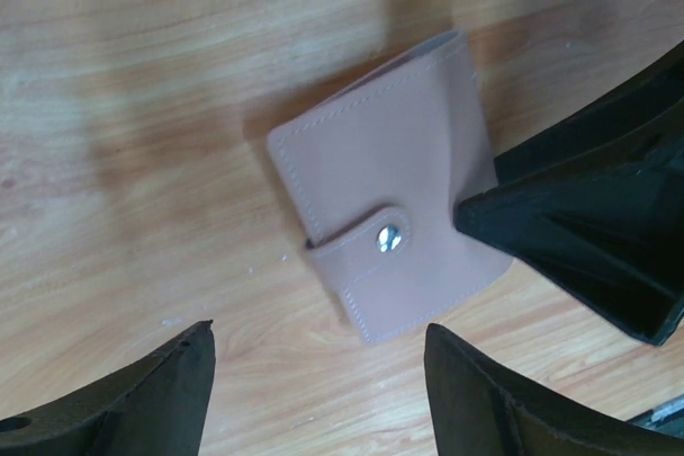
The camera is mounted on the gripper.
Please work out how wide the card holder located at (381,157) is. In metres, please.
Around 0.078 metres, I'd say.
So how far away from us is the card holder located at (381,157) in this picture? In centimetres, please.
It's roughly 17.2 centimetres from the lens.
